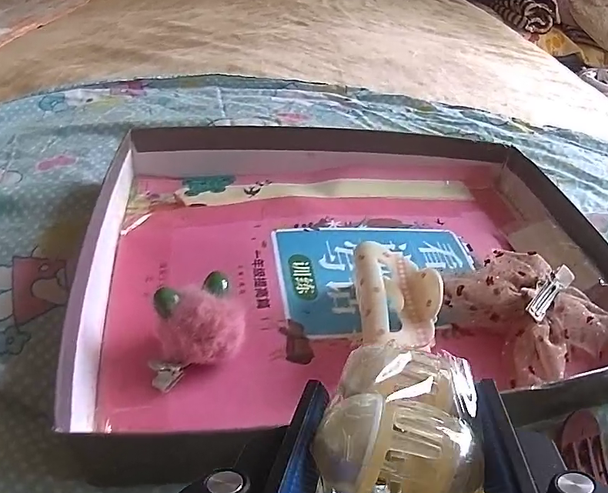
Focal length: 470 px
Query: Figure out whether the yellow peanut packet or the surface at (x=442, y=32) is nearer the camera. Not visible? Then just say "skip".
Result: skip
Query: is the surface at (x=545, y=241) more distant from the lens than the pink fluffy clip
True or false? Not visible? Then just say "skip".
Result: True
Query: Is a floral bow clip visible? True or false?
Result: True
